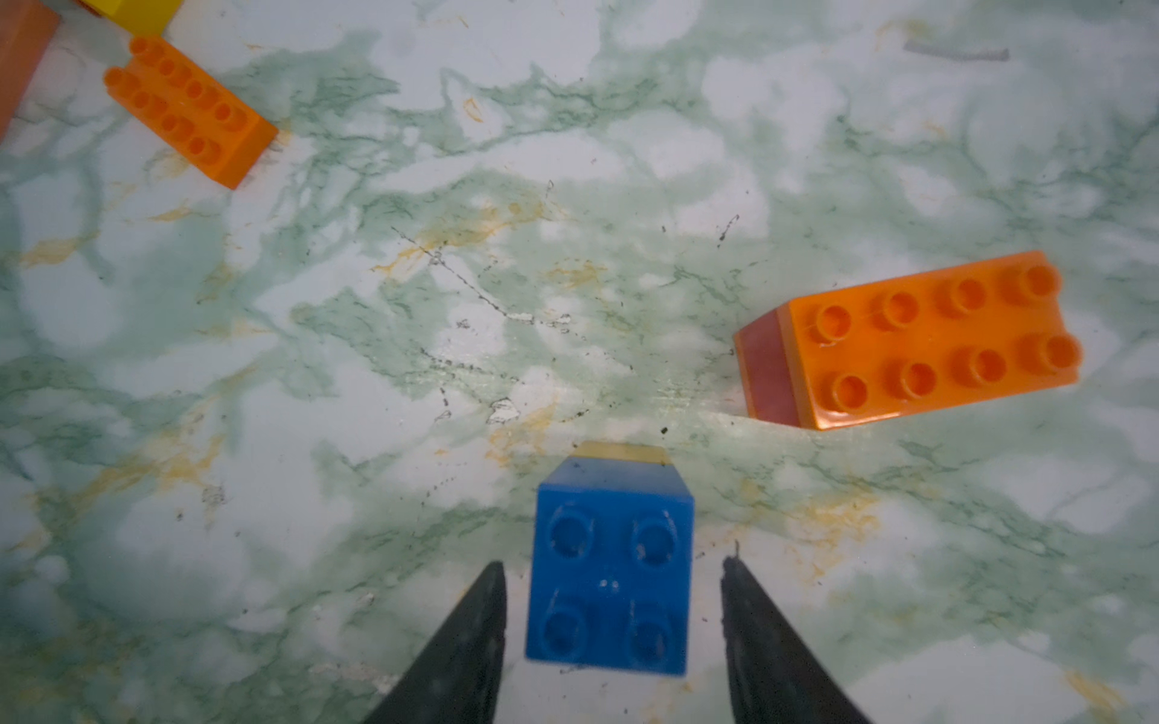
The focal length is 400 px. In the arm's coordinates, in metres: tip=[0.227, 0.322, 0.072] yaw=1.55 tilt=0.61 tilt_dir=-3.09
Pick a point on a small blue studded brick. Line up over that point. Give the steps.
Small blue studded brick: at (610, 551)
Spot straight below the gripper: (623, 588)
Error right in the picture ~ -0.002 m
Error up in the picture ~ 0.013 m
Picture right, in the arm's axes = (cos(yaw), sin(yaw)) = (cos(1.55), sin(1.55)) = (0.021, 1.000)
Picture up, in the arm's axes = (-sin(yaw), cos(yaw)) = (-1.000, 0.021)
Move = error right * picture right + error up * picture up = -0.002 * (0.021, 1.000) + 0.013 * (-1.000, 0.021) = (-0.013, -0.002) m
Target = tip + move = (0.227, 0.322) + (-0.013, -0.002) = (0.214, 0.320) m
Distance to move = sqrt((-0.013)**2 + (-0.002)**2) = 0.013 m
Lined up before moving (within 0.02 m)? 0.013 < 0.02, so yes
